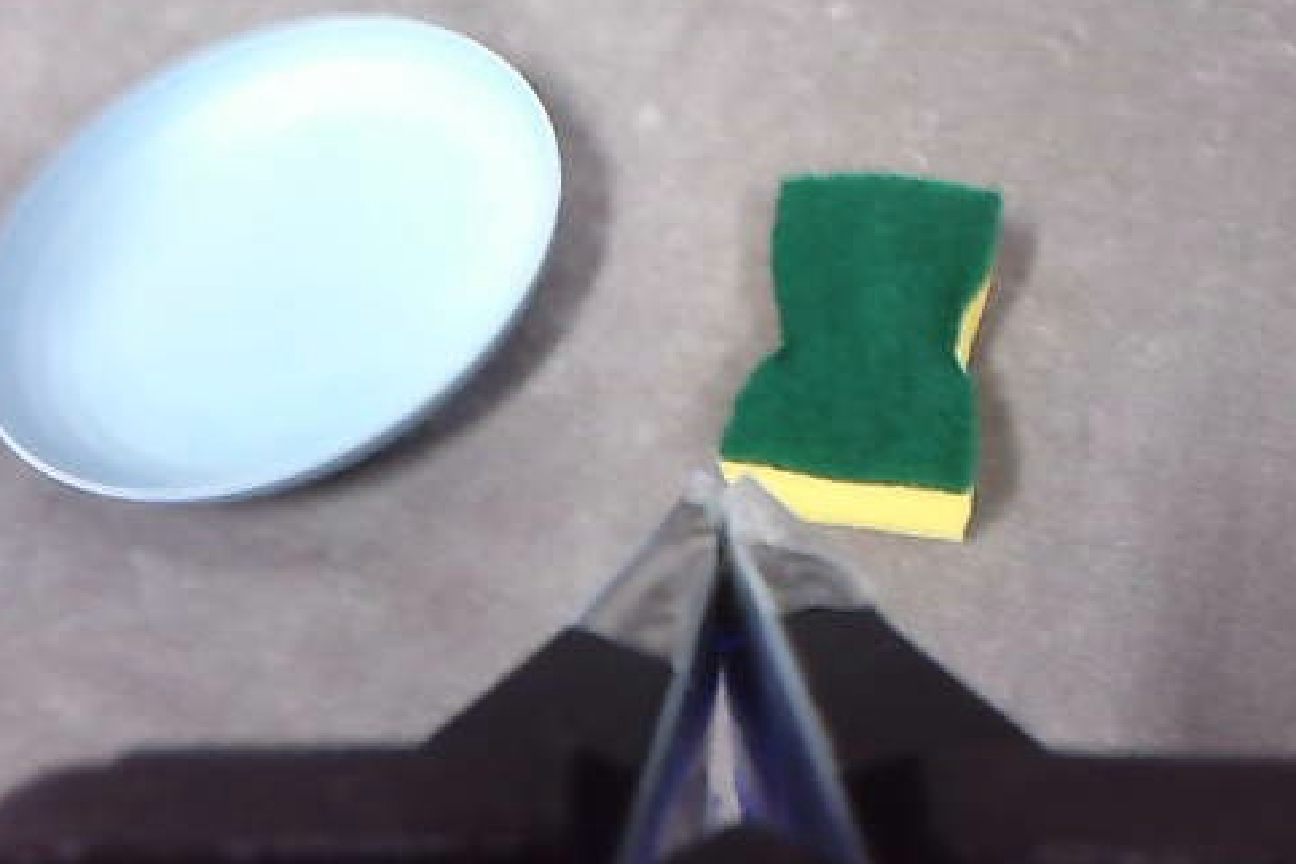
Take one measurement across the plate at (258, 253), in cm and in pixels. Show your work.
Real size ≈ 19.6 cm
Edge pixels: (11, 447), (521, 76)
Apparent size = √((521 − 11)² + (447 − 76)²) = 631 px
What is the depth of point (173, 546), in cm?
36.2
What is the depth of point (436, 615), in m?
0.34
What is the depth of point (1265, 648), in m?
0.30
